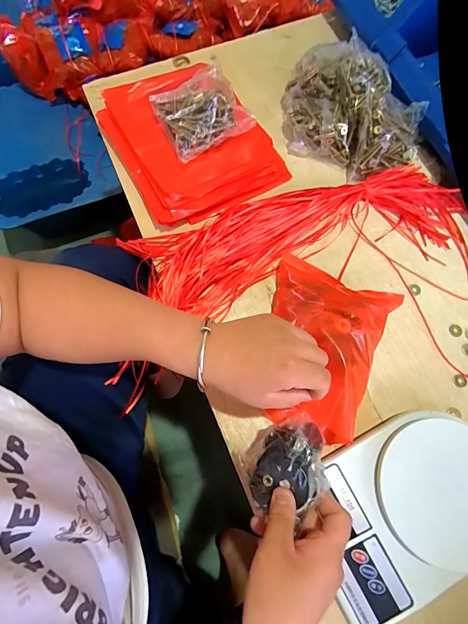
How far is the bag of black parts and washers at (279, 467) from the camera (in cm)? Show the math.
Edges: (297, 417), (297, 536)
Real size ~ 11.4 cm
Apparent size = 536 - 417 = 119 px
Focal length ~ 330 px
Depth = focal length * real size / apparent size = 330 * 11.4 / 119 = 31.6 cm
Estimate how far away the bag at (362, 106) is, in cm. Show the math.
Edges: (304, 54), (412, 162)
Real size ~ 21.4 cm
Apparent size = sqrt((412 - 304)**2 + (162 - 54)**2) = 153 px
Depth = focal length * real size / apparent size = 330 * 21.4 / 153 = 46.2 cm
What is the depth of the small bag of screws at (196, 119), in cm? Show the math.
Edges: (163, 129), (233, 92)
Real size ~ 10.7 cm
Apparent size = sqrt((233 - 163)**2 + (129 - 92)**2) = 79 px
Depth = focal length * real size / apparent size = 330 * 10.7 / 79 = 44.7 cm
